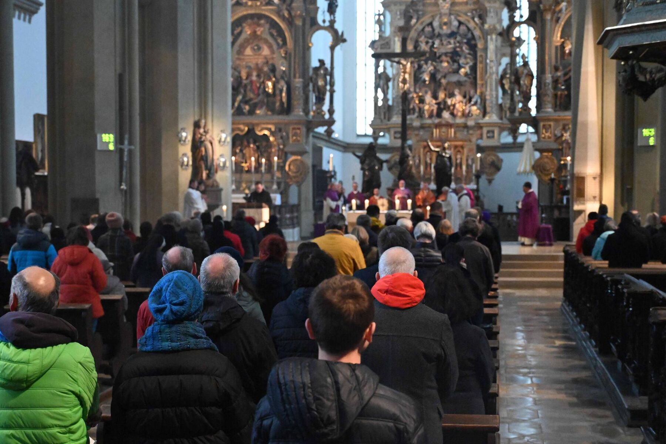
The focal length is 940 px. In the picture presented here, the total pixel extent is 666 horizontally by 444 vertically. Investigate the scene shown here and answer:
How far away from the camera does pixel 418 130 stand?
119 ft

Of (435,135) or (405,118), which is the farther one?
(435,135)

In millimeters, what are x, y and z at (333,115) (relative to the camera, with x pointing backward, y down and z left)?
(-36906, -4161, -22)

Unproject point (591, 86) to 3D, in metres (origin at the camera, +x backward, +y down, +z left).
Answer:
(-18.22, -2.62, -5.02)

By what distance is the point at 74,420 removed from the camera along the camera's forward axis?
3672mm

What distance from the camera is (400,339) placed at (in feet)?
12.5

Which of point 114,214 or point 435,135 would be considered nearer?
point 114,214

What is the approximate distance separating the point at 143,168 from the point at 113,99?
15.1ft

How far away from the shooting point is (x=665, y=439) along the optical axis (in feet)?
18.7

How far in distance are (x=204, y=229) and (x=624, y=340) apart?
19.3 ft

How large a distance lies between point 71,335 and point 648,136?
1369 cm

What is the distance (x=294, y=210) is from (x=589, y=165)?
528 inches

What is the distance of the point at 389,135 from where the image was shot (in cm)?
3803

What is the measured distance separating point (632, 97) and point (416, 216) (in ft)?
22.3

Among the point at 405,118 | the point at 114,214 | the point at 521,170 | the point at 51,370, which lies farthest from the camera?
the point at 521,170

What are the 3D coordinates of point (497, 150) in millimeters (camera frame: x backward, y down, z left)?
(-39031, -2988, -6812)

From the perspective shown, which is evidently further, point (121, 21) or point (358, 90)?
point (358, 90)

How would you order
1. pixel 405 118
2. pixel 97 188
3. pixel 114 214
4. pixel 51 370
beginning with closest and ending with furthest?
pixel 51 370, pixel 114 214, pixel 97 188, pixel 405 118

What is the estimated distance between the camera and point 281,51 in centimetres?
3091

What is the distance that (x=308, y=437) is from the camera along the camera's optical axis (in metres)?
2.41

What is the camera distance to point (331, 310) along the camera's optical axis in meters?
2.59

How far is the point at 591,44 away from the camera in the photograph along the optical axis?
59.5 feet

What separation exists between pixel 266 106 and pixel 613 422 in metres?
24.7
